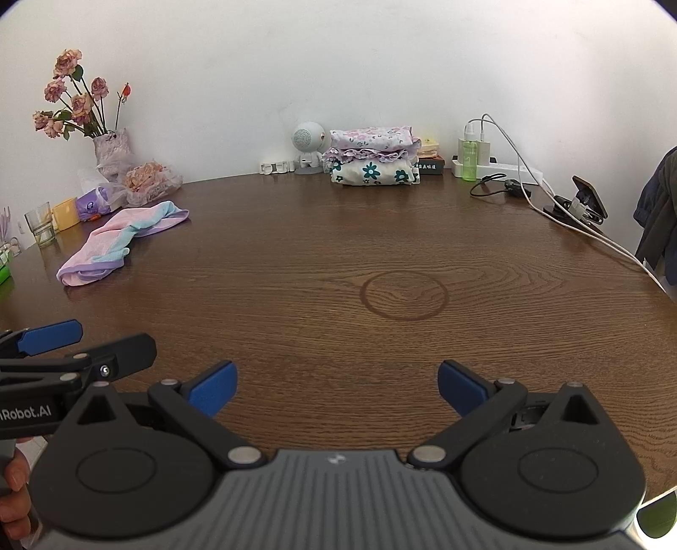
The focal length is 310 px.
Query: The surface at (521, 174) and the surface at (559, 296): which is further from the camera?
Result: the surface at (521, 174)
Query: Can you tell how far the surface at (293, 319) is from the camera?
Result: around 25.2 cm
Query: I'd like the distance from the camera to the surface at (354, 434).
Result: around 16.0 cm
